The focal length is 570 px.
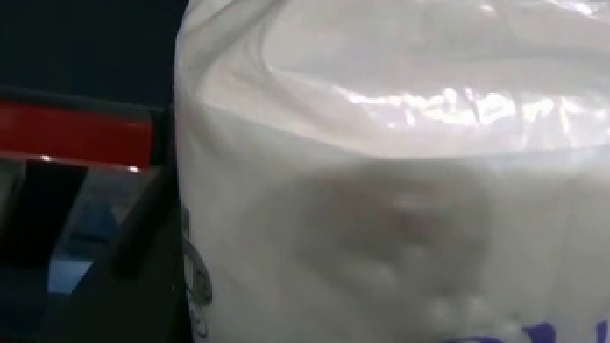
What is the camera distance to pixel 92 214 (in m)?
0.765

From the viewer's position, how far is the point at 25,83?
0.390m

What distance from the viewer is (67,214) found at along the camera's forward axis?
784 mm

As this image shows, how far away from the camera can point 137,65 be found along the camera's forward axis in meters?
0.423

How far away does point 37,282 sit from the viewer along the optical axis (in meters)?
0.743

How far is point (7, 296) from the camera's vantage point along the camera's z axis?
730 mm

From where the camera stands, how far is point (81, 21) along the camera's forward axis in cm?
44.6

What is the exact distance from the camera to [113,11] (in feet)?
1.517

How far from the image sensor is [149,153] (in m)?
0.402
